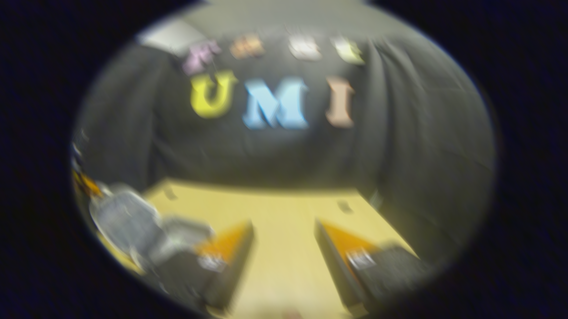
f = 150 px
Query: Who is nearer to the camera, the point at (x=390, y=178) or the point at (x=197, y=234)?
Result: The point at (x=197, y=234) is in front.
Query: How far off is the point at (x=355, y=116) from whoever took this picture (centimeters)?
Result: About 68.9 centimetres from the camera.
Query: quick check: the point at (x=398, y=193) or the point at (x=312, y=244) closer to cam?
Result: The point at (x=312, y=244) is closer to the camera.
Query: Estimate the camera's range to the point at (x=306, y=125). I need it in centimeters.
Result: I'd say 71.3 centimetres.
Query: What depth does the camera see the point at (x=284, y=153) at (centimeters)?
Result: 75.9 centimetres or so.
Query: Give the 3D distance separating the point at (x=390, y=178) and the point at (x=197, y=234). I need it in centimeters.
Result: Looks like 97.0 centimetres.
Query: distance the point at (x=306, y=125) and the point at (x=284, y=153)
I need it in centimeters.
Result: approx 21.6 centimetres
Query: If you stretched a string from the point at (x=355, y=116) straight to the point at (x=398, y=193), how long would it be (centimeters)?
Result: That's roughly 56.2 centimetres.
